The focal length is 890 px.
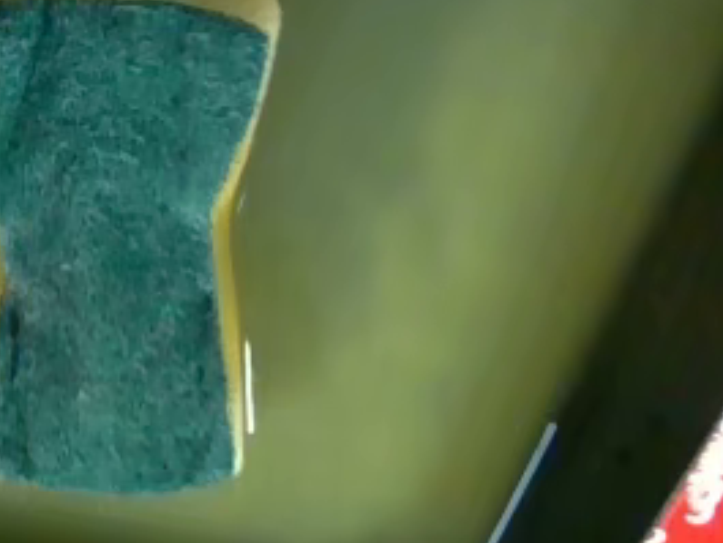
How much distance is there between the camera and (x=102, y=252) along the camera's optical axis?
0.146m

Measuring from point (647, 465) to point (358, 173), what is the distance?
0.263 feet

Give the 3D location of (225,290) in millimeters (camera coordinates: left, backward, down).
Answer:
(26, -164, 4)

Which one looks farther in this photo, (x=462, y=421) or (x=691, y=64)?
(x=462, y=421)

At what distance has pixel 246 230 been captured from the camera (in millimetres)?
173

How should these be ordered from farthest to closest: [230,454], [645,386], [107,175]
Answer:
[645,386], [230,454], [107,175]

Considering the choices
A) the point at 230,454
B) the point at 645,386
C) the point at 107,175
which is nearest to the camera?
the point at 107,175

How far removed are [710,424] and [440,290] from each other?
55 millimetres

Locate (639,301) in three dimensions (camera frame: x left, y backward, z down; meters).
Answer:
(-0.055, -0.193, 0.007)

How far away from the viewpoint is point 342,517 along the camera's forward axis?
0.678 ft

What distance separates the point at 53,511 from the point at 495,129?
0.124 m

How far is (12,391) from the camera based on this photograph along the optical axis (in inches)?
5.96

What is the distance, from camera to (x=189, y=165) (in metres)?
0.144

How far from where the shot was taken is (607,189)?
186mm

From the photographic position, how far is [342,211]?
0.577 feet

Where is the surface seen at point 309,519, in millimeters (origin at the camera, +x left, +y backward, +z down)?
(12, -205, 58)

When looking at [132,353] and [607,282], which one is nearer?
[132,353]

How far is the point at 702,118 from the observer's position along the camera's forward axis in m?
0.183

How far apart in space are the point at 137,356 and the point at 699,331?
0.344 ft

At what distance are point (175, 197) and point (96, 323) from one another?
1.03 inches

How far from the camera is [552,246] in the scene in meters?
0.189

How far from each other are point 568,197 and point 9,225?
0.108 m

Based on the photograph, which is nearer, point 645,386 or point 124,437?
point 124,437
